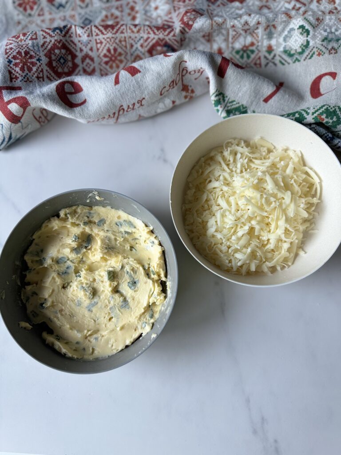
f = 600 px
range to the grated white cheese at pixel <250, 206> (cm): 50.2
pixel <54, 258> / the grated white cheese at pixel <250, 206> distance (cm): 17.5
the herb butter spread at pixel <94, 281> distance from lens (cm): 51.9
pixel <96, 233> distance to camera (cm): 52.4
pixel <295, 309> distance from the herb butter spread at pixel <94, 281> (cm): 18.3
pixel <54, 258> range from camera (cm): 52.4
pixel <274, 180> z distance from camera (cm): 50.6
